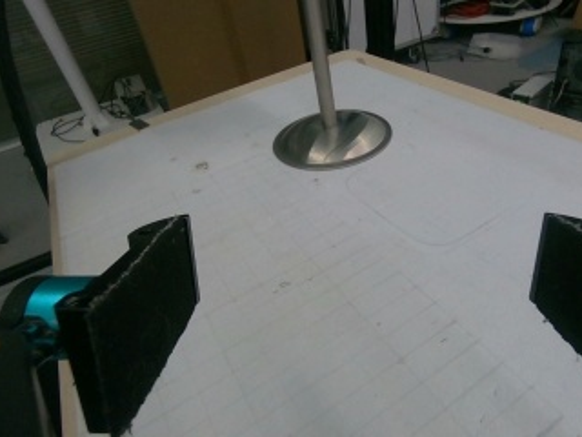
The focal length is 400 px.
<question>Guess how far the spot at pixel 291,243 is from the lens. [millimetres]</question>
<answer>352 mm</answer>
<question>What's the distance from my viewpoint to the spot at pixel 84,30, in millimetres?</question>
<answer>2408 mm</answer>
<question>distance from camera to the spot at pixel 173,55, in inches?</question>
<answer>72.4 in</answer>
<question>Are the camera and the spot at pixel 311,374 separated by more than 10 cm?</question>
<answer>Yes</answer>
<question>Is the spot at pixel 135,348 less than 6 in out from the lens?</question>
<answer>Yes</answer>
